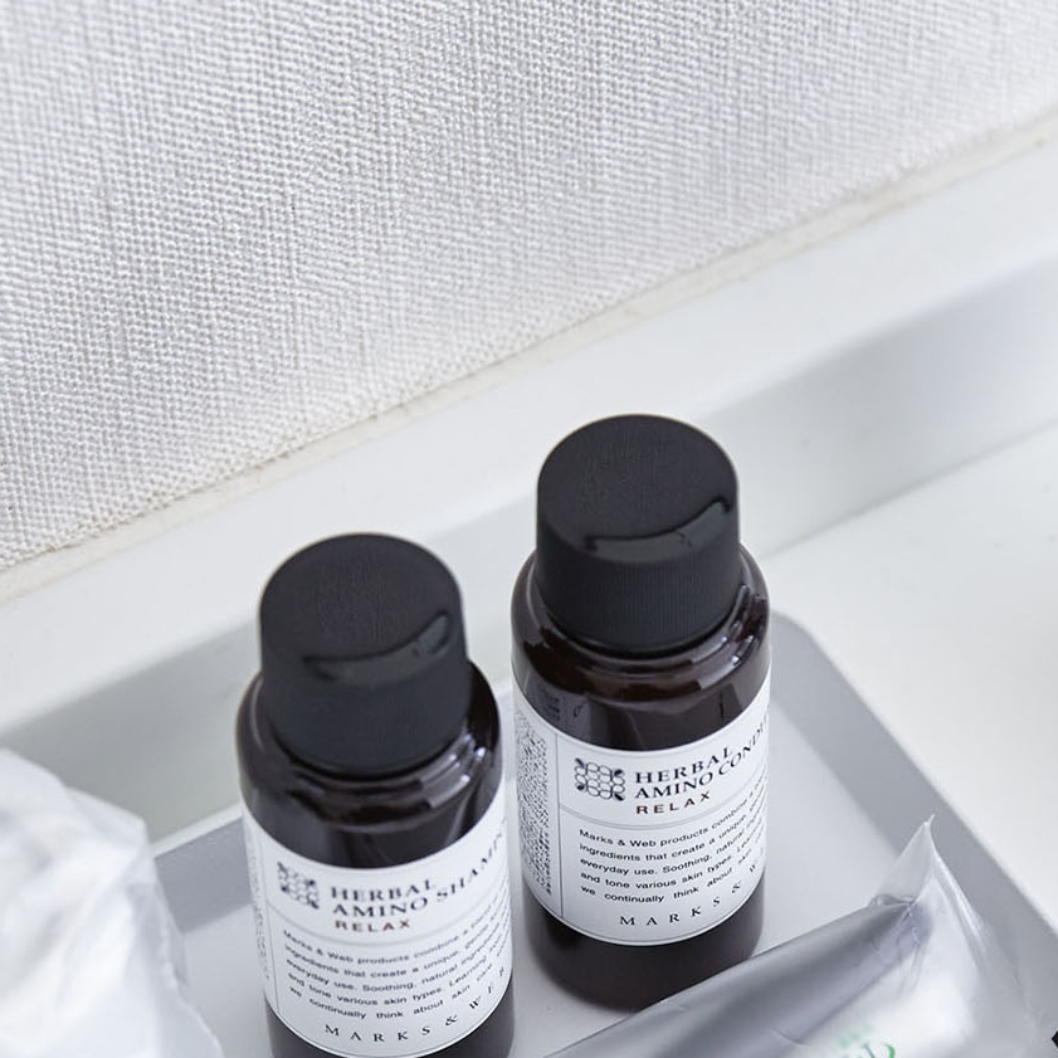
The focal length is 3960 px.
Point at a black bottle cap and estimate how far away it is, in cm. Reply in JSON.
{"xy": [638, 535], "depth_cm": 46.7}
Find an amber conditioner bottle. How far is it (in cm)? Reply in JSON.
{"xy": [638, 716], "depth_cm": 48.7}
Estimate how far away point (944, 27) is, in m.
0.55
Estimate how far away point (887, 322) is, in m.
0.56
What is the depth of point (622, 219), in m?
0.55
